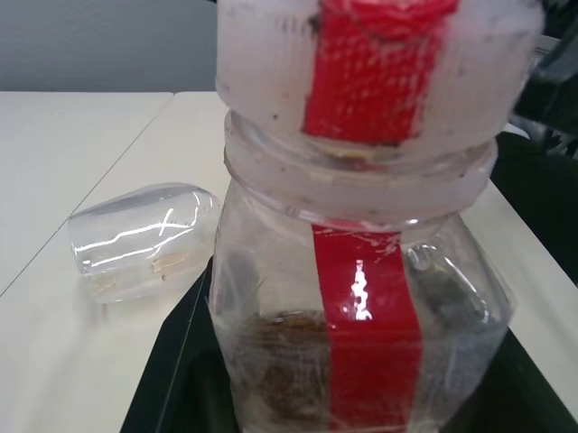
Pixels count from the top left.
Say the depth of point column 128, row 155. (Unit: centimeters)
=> Somewhere near 39.7 centimeters.
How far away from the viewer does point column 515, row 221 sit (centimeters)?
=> I'd say 30.8 centimeters.
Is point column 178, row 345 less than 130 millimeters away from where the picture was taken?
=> Yes.
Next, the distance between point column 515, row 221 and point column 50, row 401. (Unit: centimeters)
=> Approximately 35.7 centimeters.
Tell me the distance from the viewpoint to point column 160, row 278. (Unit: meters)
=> It's 0.223 meters away.
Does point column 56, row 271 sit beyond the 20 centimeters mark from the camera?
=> Yes.
